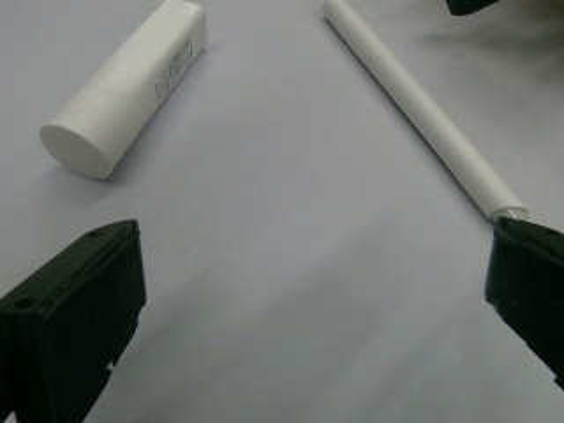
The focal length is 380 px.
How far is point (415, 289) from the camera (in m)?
0.13
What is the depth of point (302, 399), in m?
0.11
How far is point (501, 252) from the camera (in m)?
0.08
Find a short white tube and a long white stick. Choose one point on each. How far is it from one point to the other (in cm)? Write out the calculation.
Short white tube: pixel (92, 131), depth ≈ 12.3 cm
Long white stick: pixel (494, 198), depth ≈ 14.1 cm
Difference across the image ≈ 14.2 cm
Depth difference = 14.1 - 12.3 = 1.8 cm
Straight-line distance = √(difference across the image² + depth difference²) = √(14.2² + 1.8²) = 14.3 cm
